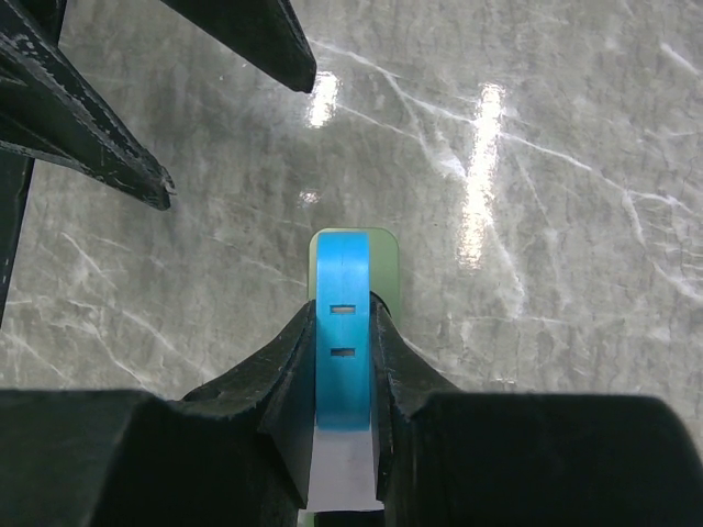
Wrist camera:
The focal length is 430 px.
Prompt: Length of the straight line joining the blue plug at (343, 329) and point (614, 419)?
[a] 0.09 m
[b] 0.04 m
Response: [a]

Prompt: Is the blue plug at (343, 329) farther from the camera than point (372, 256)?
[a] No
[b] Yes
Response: [a]

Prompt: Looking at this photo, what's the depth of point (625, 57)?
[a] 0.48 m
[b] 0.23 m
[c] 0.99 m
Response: [b]

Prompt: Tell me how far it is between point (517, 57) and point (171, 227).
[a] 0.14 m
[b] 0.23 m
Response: [b]

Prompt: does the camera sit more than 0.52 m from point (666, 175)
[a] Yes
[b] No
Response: [b]

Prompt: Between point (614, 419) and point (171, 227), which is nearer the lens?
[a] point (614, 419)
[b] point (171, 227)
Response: [a]

